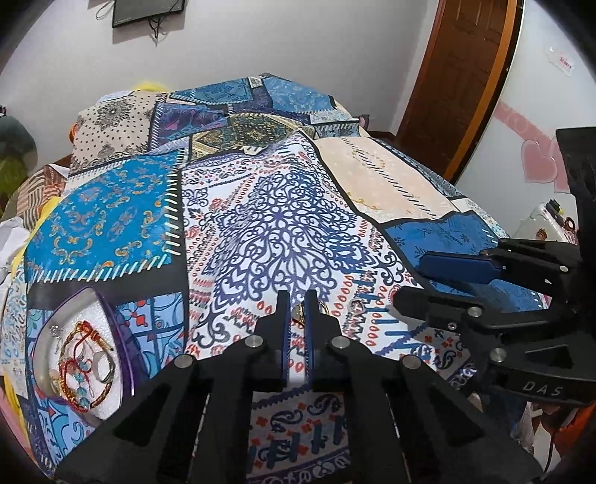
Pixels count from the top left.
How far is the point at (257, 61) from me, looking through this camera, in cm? ~105.8 centimetres
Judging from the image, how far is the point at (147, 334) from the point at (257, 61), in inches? ~58.5 inches
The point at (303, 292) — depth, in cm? ~12.9 centimetres
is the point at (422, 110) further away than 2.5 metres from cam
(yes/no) no
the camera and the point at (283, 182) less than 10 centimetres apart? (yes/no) no
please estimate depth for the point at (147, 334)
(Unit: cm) ~12.8 centimetres
